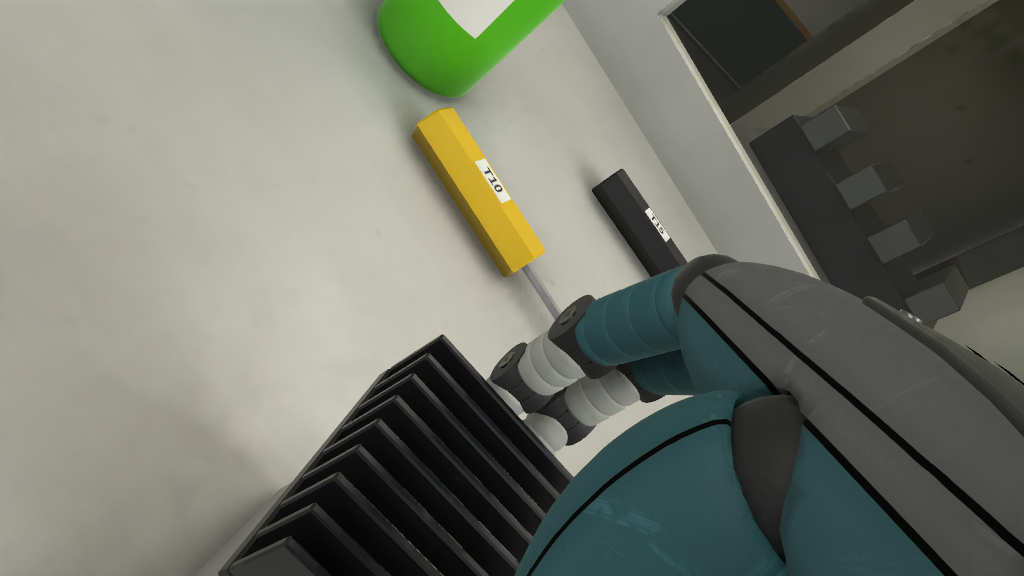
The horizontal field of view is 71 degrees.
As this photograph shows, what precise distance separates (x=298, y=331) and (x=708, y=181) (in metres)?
0.583

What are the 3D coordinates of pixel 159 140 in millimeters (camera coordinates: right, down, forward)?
(-130, -54, 263)

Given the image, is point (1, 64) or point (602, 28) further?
point (602, 28)

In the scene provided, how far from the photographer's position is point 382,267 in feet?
1.028

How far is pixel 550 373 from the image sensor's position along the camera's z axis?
157 mm

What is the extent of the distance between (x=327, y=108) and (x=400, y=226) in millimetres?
66

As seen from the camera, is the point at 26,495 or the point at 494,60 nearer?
the point at 26,495

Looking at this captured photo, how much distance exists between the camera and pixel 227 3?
0.321 meters

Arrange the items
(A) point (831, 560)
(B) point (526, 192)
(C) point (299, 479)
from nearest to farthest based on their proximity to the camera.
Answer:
(A) point (831, 560)
(C) point (299, 479)
(B) point (526, 192)

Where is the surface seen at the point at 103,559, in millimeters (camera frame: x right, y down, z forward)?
(-109, 72, 190)

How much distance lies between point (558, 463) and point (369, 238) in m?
0.177

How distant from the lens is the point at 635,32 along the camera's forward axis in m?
0.777

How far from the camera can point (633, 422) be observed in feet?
1.294

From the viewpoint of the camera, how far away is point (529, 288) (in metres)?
0.384

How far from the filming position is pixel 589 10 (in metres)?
0.804

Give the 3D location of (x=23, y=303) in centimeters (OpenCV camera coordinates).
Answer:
(-14.0, 0.4, 20.5)

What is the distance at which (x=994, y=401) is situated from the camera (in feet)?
0.211

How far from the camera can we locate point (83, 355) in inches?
8.27

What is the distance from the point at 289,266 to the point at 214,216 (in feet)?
0.107

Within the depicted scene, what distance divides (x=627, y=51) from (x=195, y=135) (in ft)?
1.977

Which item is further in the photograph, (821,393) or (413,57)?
(413,57)

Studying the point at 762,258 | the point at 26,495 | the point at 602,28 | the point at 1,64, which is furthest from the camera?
the point at 602,28

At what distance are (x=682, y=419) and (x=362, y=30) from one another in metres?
0.356
